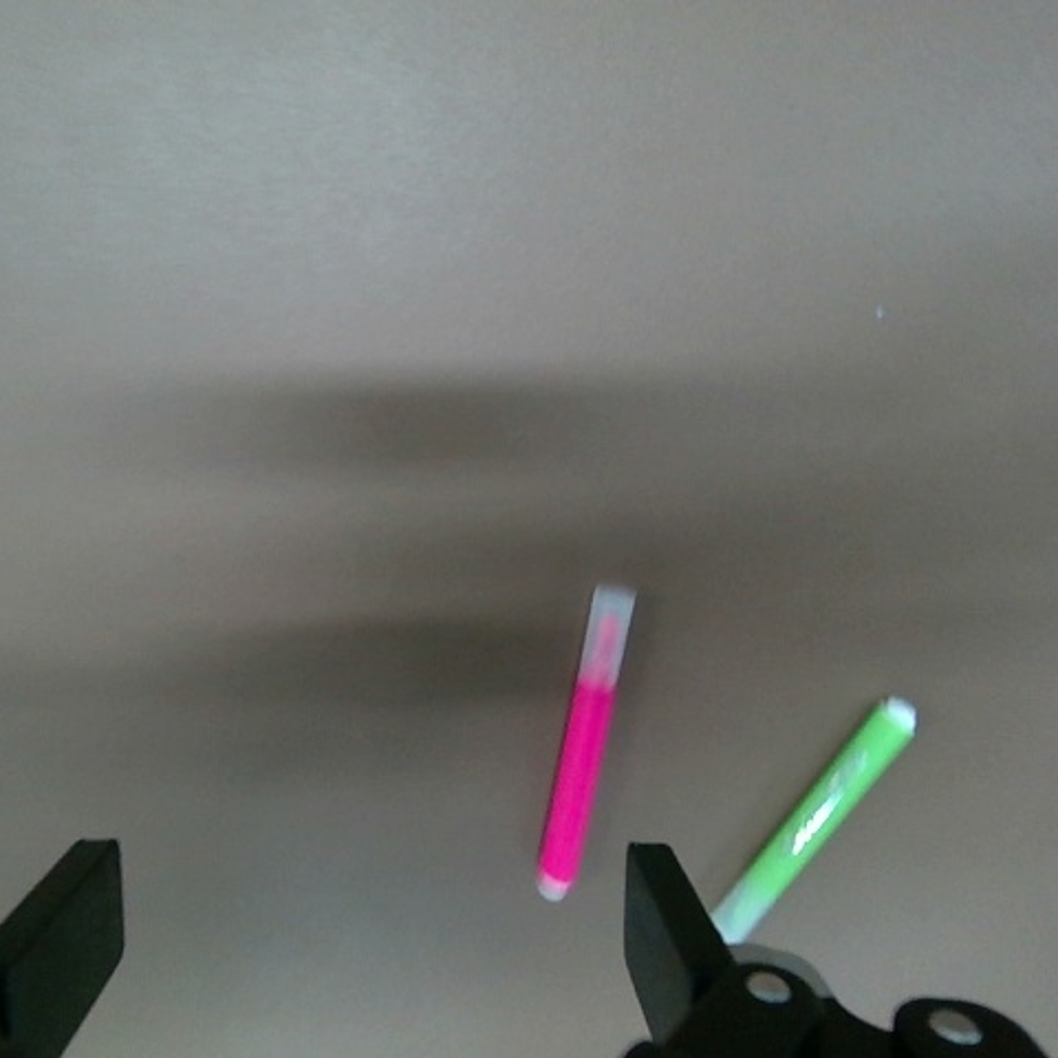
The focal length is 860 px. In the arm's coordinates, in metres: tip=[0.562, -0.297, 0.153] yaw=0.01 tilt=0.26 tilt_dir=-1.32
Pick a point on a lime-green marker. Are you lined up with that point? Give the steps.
Lime-green marker: pixel (814, 814)
Spot straight below the gripper: (372, 566)
Gap right in the image ~ 0.176 m
Gap up in the image ~ -0.113 m
Image right, in the arm's axes = (cos(yaw), sin(yaw)) = (cos(0.01), sin(0.01)) = (1.000, 0.010)
Image up, in the arm's axes = (-sin(yaw), cos(yaw)) = (-0.010, 1.000)
Move = gap right * image right + gap up * image up = 0.176 * (1.000, 0.010) + (-0.113) * (-0.010, 1.000) = (0.177, -0.111) m
Target = tip + move = (0.562, -0.297) + (0.177, -0.111) = (0.739, -0.408) m
Distance to move = sqrt(0.177**2 + (-0.111)**2) = 0.209 m
Lined up (within 0.02 m)? 0.209 >= 0.02, so no
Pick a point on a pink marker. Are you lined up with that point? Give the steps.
Pink marker: pixel (580, 748)
Spot straight below the gripper: (372, 566)
Gap right in the image ~ 0.077 m
Gap up in the image ~ -0.074 m
Image right, in the arm's axes = (cos(yaw), sin(yaw)) = (cos(0.01), sin(0.01)) = (1.000, 0.010)
Image up, in the arm's axes = (-sin(yaw), cos(yaw)) = (-0.010, 1.000)
Move = gap right * image right + gap up * image up = 0.077 * (1.000, 0.010) + (-0.074) * (-0.010, 1.000) = (0.078, -0.073) m
Target = tip + move = (0.562, -0.297) + (0.078, -0.073) = (0.640, -0.370) m
Distance to move = sqrt(0.078**2 + (-0.073)**2) = 0.107 m
Lined up (within 0.02 m)? 0.107 >= 0.02, so no
